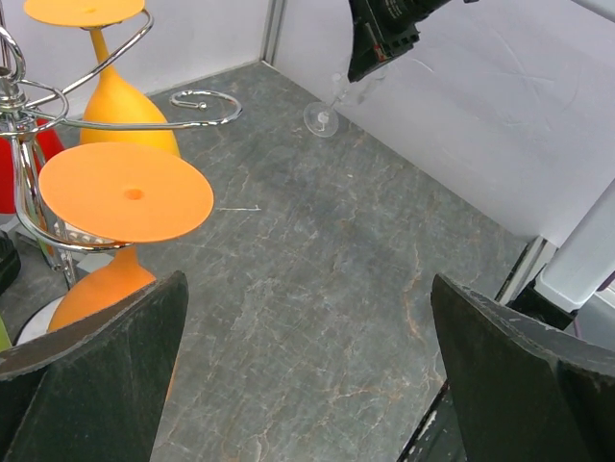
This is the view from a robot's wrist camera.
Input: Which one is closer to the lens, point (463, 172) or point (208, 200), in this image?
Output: point (208, 200)
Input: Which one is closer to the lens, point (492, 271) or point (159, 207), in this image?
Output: point (159, 207)
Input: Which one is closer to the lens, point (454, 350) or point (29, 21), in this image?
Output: point (454, 350)
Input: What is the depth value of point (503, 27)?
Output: 66.5 centimeters
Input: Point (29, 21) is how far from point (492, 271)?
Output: 80.5 centimeters
